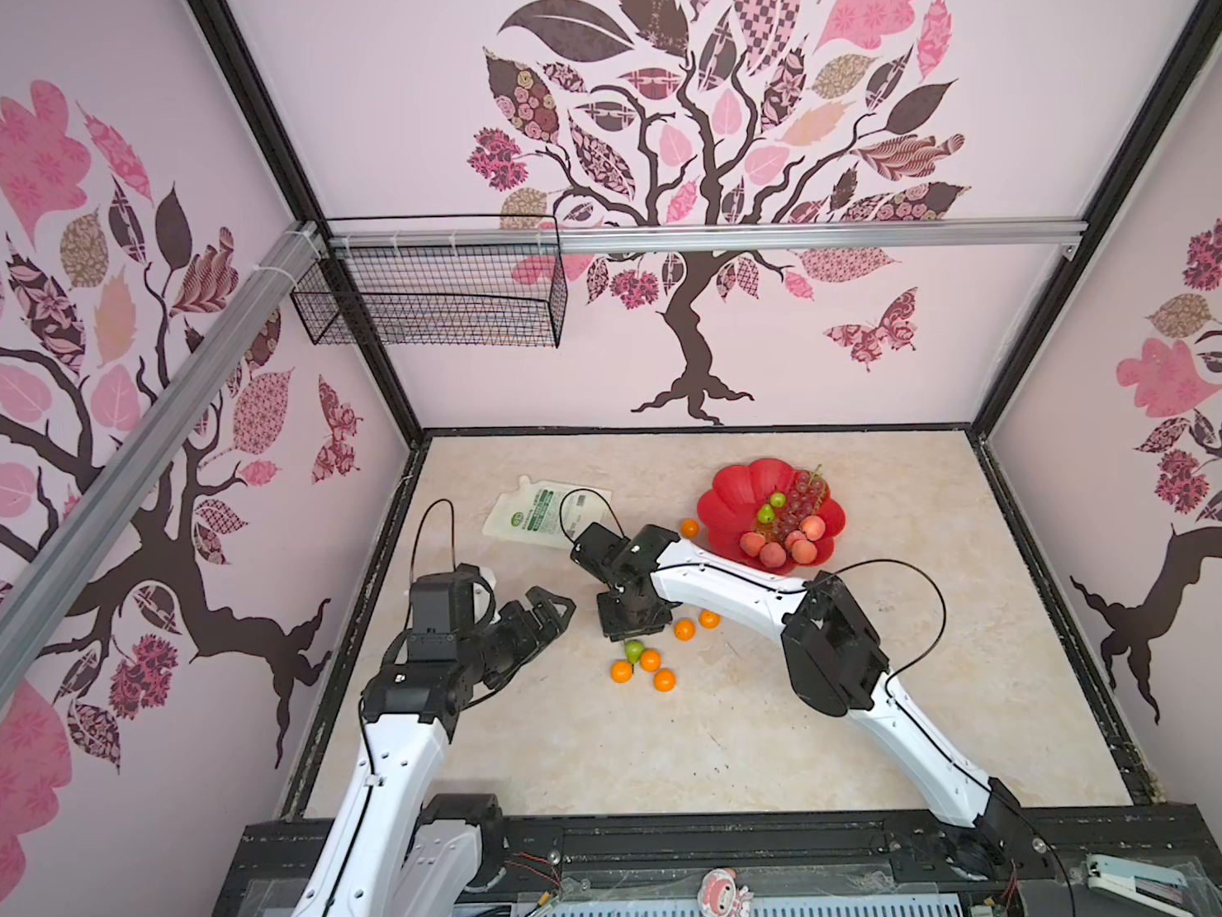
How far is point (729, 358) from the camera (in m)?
1.168
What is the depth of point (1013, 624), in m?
0.963
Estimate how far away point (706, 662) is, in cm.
92.2
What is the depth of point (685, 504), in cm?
111.3
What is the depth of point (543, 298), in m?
0.822
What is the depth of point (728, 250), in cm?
98.3
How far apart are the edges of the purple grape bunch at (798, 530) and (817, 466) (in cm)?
12.7
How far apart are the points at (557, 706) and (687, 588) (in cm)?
35.5
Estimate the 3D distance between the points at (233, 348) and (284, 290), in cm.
13.6
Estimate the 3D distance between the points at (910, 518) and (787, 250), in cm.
51.9
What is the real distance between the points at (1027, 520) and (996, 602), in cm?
25.5
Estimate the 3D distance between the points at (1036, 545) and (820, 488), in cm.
43.1
